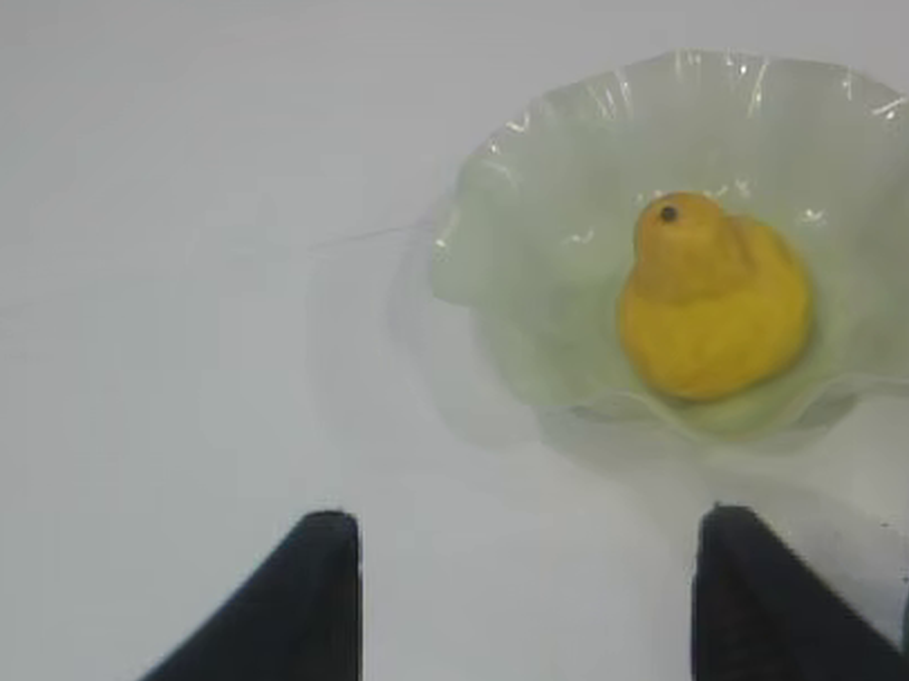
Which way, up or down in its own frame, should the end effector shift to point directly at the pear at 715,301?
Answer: It's down.
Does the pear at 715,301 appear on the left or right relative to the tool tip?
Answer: The pear at 715,301? right.
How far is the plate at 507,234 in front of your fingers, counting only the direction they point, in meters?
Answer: About 0.355 m along the axis.
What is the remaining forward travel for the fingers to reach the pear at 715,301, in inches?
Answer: The pear at 715,301 is 10.6 in ahead.
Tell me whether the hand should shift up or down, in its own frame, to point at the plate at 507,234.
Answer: The gripper should go down.
